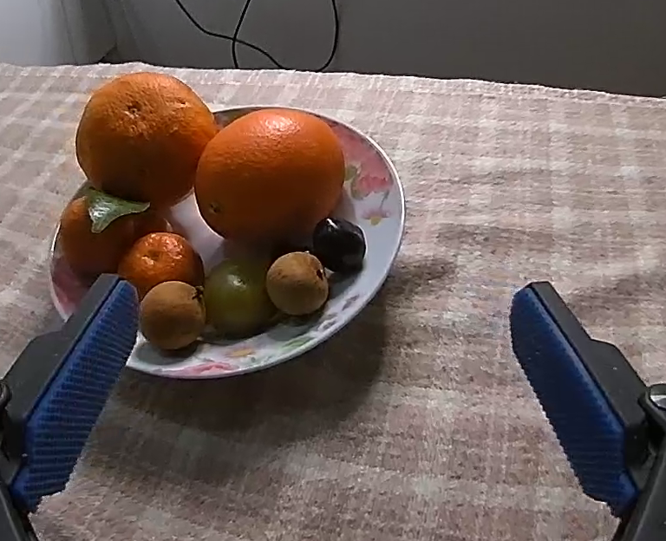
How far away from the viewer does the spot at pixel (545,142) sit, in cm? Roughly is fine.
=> 31 cm
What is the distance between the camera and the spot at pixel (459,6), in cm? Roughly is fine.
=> 57 cm
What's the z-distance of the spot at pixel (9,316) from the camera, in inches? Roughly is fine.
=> 10 in
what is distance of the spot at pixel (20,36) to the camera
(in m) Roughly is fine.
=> 0.56 m
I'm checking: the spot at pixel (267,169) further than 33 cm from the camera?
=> no
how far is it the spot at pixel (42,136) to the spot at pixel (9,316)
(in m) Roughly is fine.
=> 0.18 m
